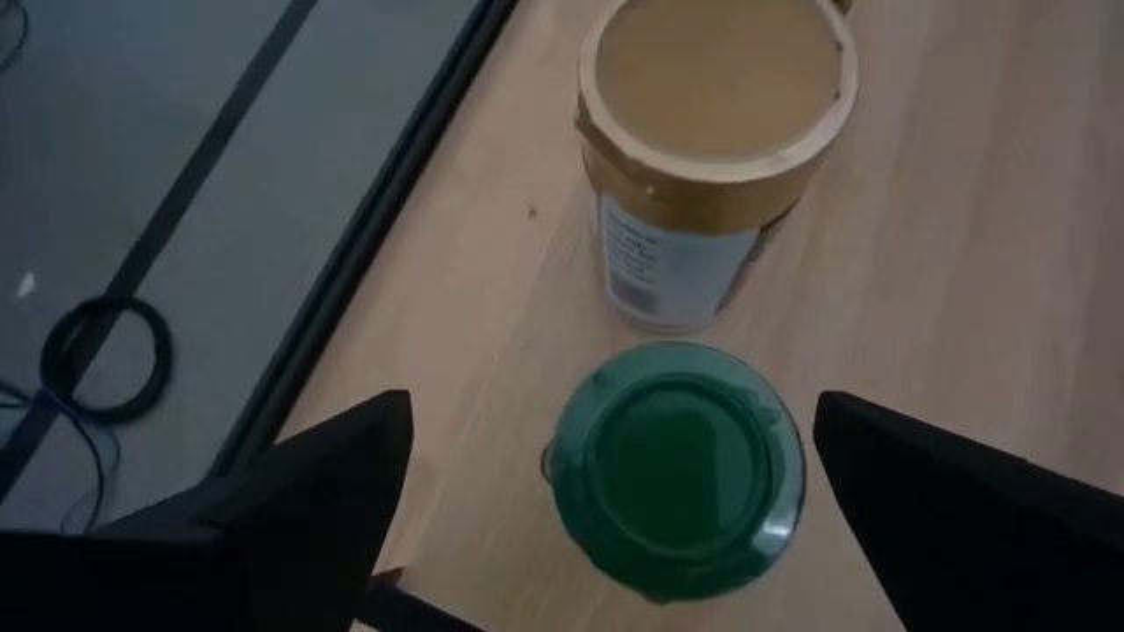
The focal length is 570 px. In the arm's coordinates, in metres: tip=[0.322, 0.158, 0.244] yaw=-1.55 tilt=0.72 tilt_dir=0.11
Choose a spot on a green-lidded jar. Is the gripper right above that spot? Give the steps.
Green-lidded jar: pixel (678, 460)
Where the gripper would land: (619, 420)
Gap right in the picture ≈ 0.010 m
Gap up in the picture ≈ -0.008 m
Picture right, in the arm's axes = (cos(yaw), sin(yaw)) = (cos(-1.55), sin(-1.55)) = (0.021, -1.000)
Picture up, in the arm's axes = (-sin(yaw), cos(yaw)) = (1.000, 0.021)
Move = gap right × picture right + gap up × picture up = 0.010 × (0.021, -1.000) + (-0.008) × (1.000, 0.021) = (-0.008, -0.010) m
Goal = tip + move = (0.322, 0.158) + (-0.008, -0.010) = (0.314, 0.148) m
Length of the move = √((-0.008)² + (-0.010)²) = 0.013 m
Lined up (within 0.02 m)? 0.013 < 0.02, so yes
